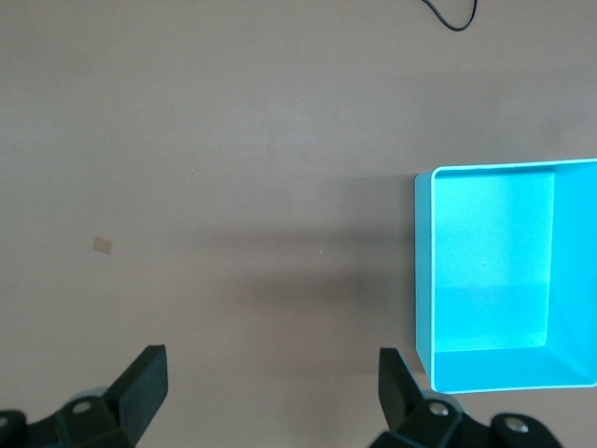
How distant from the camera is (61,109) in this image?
21.59 inches

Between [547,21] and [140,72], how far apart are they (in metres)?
0.611

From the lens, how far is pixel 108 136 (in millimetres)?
554

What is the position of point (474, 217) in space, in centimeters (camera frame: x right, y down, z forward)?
(27.6, -1.3, 57.2)

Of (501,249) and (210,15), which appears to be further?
(501,249)

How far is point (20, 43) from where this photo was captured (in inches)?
21.04

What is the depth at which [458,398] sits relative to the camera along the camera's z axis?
616 millimetres

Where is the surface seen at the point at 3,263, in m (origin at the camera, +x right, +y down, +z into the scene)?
(-0.486, 0.062, 0.583)

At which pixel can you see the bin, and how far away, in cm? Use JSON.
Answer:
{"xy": [424, 279], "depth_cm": 52.8}

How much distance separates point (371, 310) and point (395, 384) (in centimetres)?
49.0

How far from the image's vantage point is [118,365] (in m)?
0.609

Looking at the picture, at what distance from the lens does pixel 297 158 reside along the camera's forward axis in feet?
1.835

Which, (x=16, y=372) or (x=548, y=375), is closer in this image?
(x=548, y=375)

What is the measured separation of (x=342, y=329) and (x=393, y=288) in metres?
0.108

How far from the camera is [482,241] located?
1.896 ft

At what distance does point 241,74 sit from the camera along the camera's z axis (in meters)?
0.541

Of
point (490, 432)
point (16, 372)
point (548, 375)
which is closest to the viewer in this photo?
point (490, 432)

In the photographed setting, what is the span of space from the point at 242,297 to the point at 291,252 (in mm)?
110
